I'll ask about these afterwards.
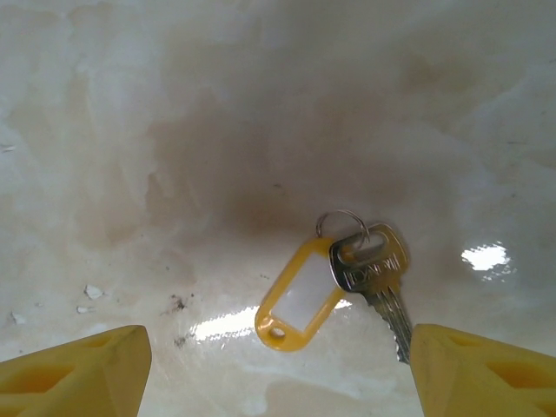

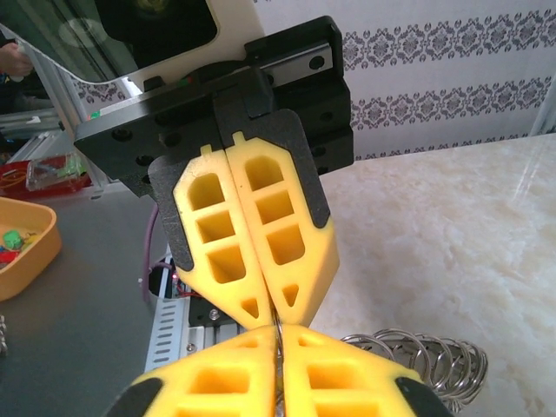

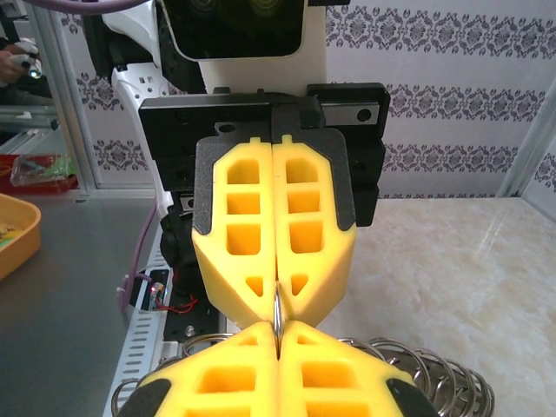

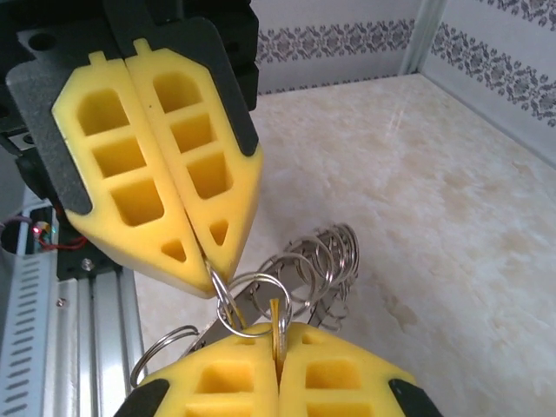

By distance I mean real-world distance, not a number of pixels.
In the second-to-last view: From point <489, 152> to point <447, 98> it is 20.0 cm.
